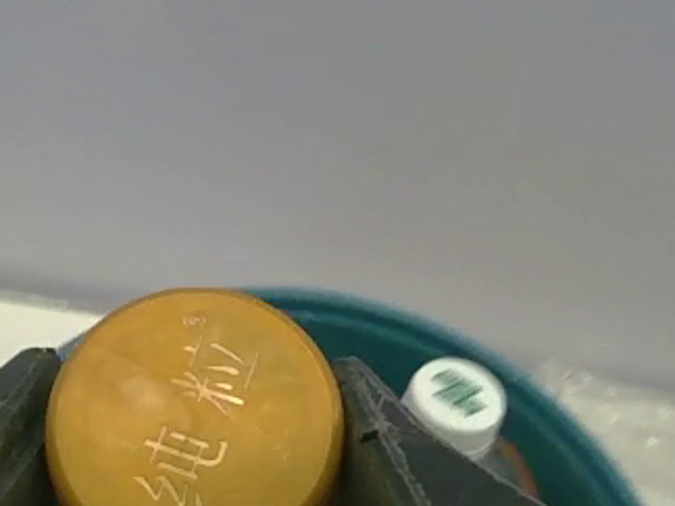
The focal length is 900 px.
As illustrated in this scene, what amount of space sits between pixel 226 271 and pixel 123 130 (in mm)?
139

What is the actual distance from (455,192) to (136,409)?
20.44 inches

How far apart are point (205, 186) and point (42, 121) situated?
0.117 m

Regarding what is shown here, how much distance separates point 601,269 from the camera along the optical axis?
660 mm

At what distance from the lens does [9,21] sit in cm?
52.7

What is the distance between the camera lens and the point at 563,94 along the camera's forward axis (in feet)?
1.844

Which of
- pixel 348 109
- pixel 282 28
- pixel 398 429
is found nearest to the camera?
pixel 398 429

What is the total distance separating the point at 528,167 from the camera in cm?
59.9

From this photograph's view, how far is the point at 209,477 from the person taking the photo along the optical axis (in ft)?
0.343

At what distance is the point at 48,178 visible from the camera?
609 mm

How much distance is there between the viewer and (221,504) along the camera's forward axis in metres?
0.103

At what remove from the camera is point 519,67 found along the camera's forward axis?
0.550 metres

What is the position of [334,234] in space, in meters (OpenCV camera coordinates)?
(-0.004, -0.013, 0.641)

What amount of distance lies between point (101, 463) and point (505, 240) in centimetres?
55.7

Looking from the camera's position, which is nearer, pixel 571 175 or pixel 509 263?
pixel 571 175

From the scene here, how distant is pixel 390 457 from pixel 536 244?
0.561 metres

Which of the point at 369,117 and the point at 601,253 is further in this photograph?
the point at 601,253

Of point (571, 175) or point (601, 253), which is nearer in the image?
point (571, 175)

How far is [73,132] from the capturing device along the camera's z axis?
1.914 feet

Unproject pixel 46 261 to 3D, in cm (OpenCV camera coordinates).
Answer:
(-22.1, 0.6, 66.4)

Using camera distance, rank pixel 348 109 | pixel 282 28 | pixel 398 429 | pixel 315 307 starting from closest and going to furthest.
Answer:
pixel 398 429
pixel 315 307
pixel 282 28
pixel 348 109

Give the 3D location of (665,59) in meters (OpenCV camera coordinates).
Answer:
(0.187, -0.111, 0.546)

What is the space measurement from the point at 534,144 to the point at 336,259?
16.0 cm
